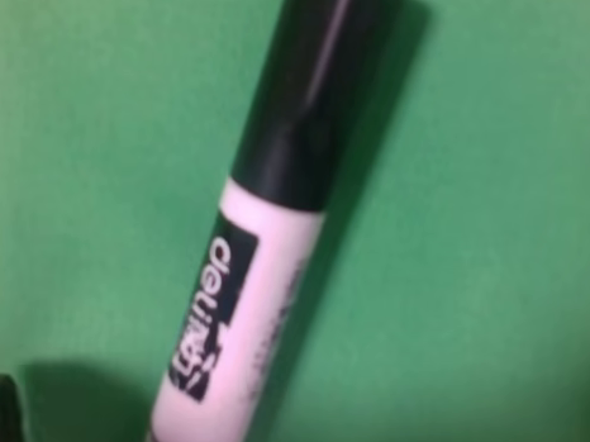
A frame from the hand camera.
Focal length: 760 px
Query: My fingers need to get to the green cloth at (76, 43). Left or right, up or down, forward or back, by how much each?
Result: Travel 34mm to the left, 54mm up and 10mm forward.
